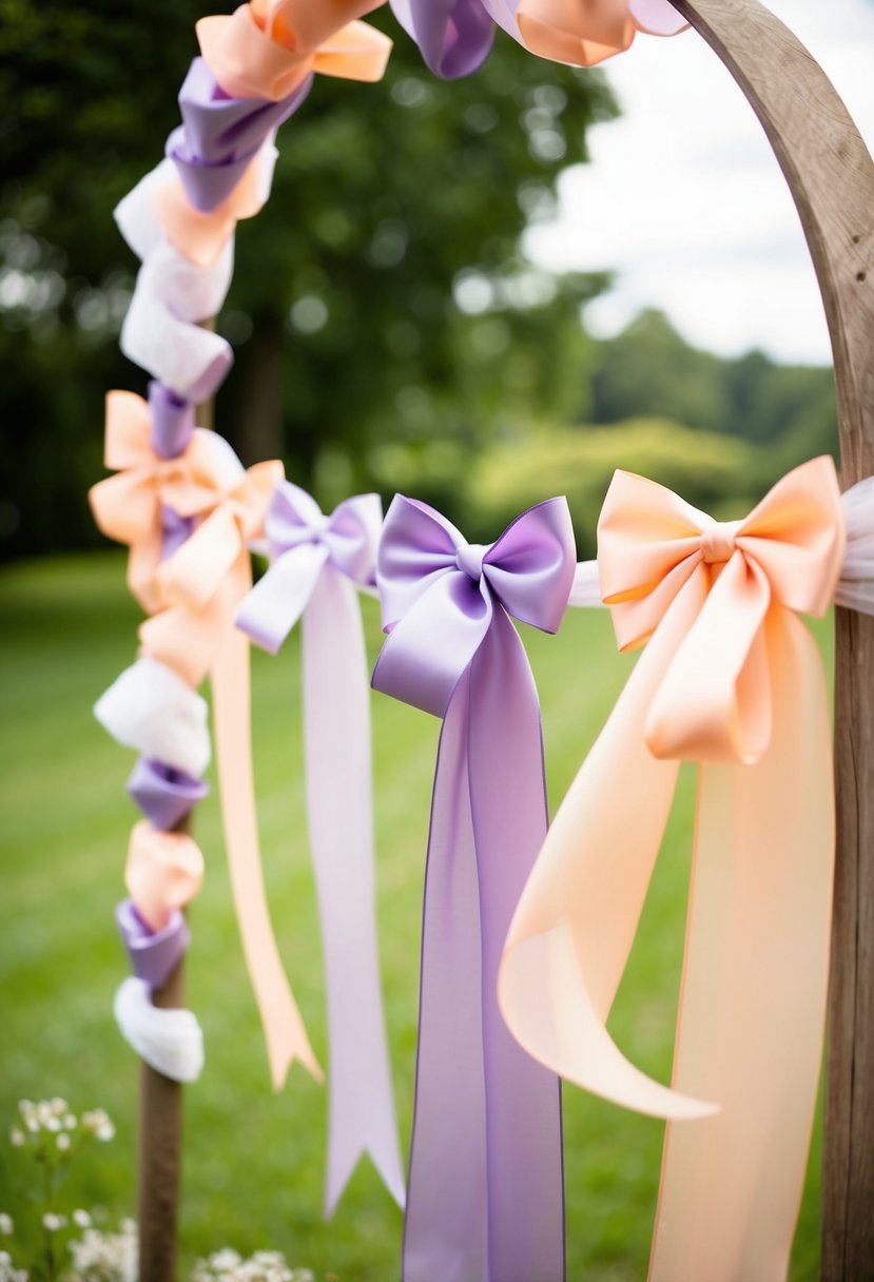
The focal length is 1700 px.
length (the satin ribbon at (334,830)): 57cm
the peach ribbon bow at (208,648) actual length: 60cm
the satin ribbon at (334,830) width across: 5cm
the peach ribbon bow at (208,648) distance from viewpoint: 141cm
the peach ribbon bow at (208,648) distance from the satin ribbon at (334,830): 19cm
